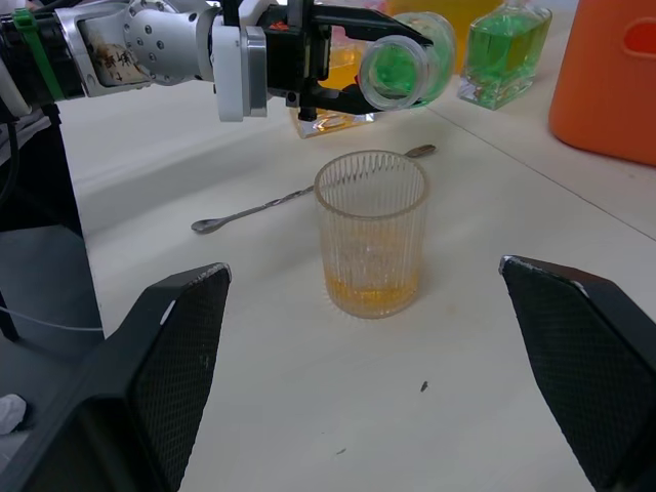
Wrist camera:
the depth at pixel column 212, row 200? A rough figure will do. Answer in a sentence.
The camera is separated from pixel column 212, row 200 by 38 cm.

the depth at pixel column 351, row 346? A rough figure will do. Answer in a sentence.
The camera is separated from pixel column 351, row 346 by 26 cm.

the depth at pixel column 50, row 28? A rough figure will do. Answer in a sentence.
The camera is separated from pixel column 50, row 28 by 27 cm.

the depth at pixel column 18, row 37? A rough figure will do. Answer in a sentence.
The camera is separated from pixel column 18, row 37 by 27 cm.

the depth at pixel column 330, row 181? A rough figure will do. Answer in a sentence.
The camera is separated from pixel column 330, row 181 by 25 cm.

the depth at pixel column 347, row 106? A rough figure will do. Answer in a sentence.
The camera is separated from pixel column 347, row 106 by 30 cm.

